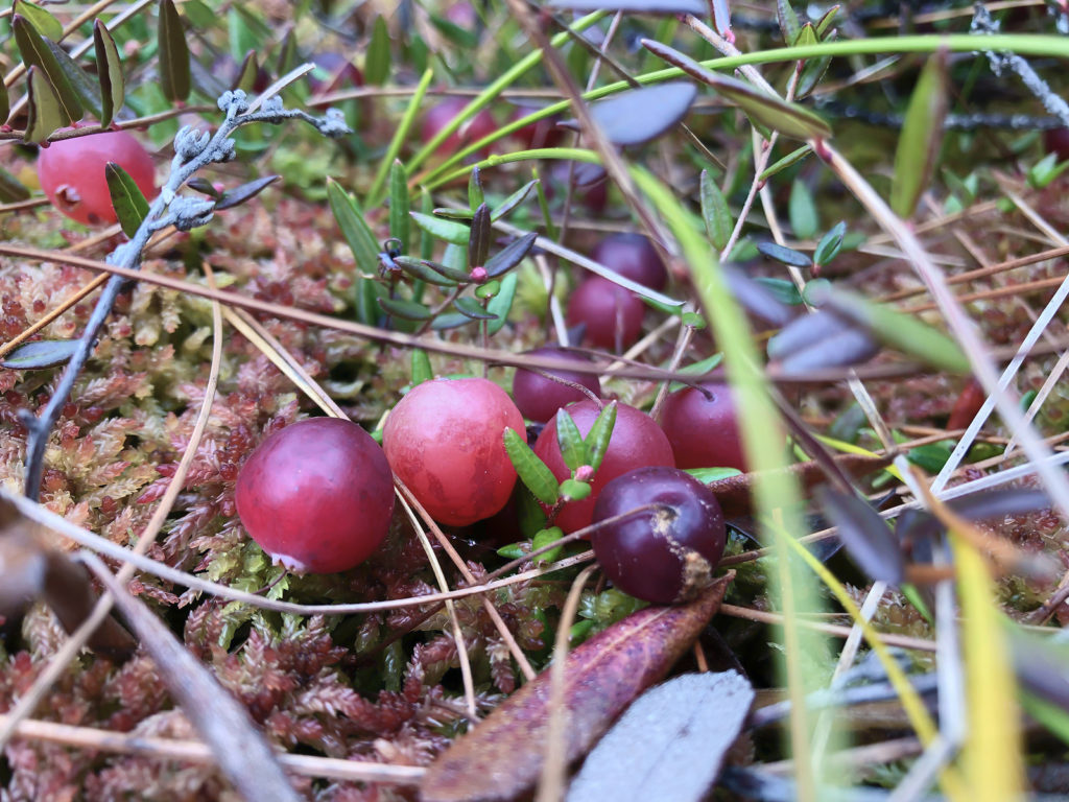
Find the distance between the small oval leaf at (531, 469) and the camera. Measure in centimetres.
Answer: 8.7 centimeters
Find the distance between the narrow pointed leaf at (750, 97) and the camera. Measure in centimetres.
Answer: 7.5 centimeters
Find the distance between the dark purple cranberry at (660, 535) and the camera. Measure in centimetres.
Answer: 8.0 centimeters
Find the distance between the cranberry at (316, 495) and the camera. Measure in centimetres.
Answer: 8.3 centimeters
Find the distance between the point at (109, 502) and the camera. Measure in centimetres.
Answer: 9.6 centimeters
